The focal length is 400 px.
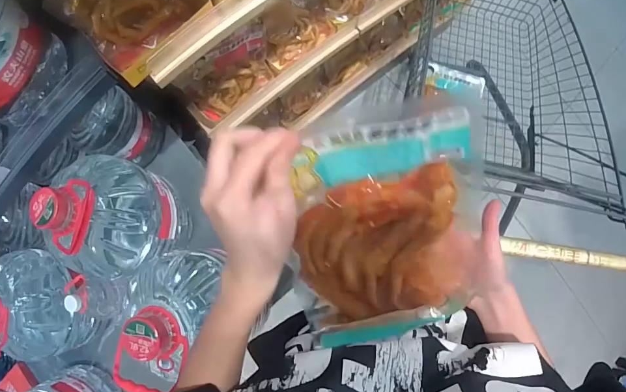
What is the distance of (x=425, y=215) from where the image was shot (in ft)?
1.068

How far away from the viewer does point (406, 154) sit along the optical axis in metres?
0.298

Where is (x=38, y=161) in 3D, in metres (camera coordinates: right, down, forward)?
(-0.444, -0.065, 0.540)

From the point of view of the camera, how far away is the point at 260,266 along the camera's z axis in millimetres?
297

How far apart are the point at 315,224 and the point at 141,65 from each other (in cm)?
41.0

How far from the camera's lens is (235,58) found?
32.85 inches

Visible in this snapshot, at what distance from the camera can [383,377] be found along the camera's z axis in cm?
32.5

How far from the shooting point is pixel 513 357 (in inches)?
12.19

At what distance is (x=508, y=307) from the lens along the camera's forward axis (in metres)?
0.384

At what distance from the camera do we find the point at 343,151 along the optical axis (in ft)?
0.969

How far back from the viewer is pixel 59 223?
523mm

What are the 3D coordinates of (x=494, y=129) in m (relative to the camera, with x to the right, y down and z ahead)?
(0.523, -0.202, 1.079)

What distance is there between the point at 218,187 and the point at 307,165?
0.236 feet

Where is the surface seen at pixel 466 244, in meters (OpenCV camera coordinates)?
(0.159, 0.049, 0.397)
